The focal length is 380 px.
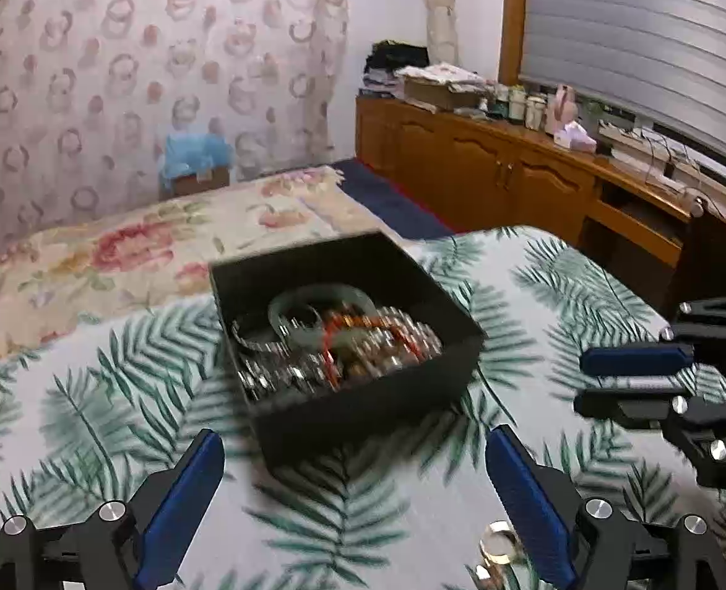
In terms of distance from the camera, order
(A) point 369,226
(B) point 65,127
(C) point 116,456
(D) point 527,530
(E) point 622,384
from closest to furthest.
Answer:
(D) point 527,530 → (C) point 116,456 → (E) point 622,384 → (A) point 369,226 → (B) point 65,127

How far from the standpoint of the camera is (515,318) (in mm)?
297

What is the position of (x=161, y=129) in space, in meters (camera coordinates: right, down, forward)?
(-1.022, -0.878, 1.630)

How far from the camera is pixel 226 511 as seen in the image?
0.16 meters

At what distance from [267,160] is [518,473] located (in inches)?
84.84

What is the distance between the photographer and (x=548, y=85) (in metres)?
1.52

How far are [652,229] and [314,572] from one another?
127.4cm

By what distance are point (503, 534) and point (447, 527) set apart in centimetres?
3.0

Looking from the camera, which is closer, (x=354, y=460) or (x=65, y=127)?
(x=354, y=460)

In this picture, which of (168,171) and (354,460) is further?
(168,171)

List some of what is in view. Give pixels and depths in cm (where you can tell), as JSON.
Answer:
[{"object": "black open box", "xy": [369, 398], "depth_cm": 17.5}, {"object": "flowered bed", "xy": [159, 243], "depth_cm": 97.0}, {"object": "green bangle", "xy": [317, 305]}, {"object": "wooden cabinet", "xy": [512, 175], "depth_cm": 137.4}, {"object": "leaf-print cloth", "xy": [369, 528], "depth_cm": 16.0}]

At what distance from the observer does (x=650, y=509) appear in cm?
15.5

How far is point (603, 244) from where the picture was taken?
1260mm

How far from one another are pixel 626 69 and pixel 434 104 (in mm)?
950

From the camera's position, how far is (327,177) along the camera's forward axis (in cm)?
138.8

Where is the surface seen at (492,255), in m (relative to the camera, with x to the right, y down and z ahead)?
(0.133, -0.042, 0.375)

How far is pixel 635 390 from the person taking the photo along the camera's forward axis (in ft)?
0.41

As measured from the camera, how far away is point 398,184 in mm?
2017
